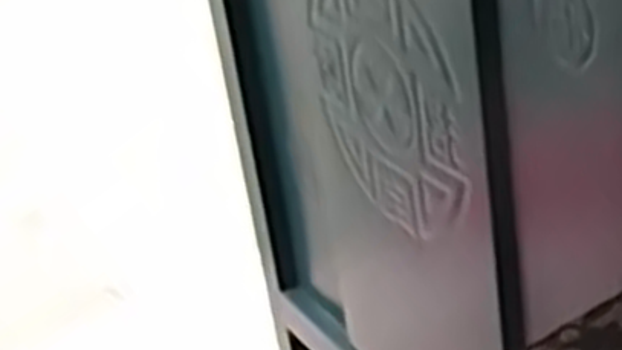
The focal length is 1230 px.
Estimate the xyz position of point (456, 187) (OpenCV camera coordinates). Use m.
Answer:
(0.116, 0.010, 0.979)

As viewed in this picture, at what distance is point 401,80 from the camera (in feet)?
3.312

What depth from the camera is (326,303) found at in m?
1.411

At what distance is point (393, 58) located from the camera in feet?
3.323

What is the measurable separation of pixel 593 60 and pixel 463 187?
0.206 metres

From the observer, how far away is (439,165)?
3.238 ft

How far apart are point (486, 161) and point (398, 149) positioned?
12.6cm

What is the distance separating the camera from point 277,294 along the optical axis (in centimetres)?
147.1

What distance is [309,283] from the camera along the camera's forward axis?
1.428 m

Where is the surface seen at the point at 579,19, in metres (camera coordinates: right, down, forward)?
(0.174, -0.102, 0.788)

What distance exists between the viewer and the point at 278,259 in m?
1.431

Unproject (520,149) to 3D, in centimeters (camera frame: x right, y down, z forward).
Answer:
(15.3, -1.9, 89.1)

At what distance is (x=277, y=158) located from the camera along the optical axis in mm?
1416

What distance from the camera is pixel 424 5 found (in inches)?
36.66
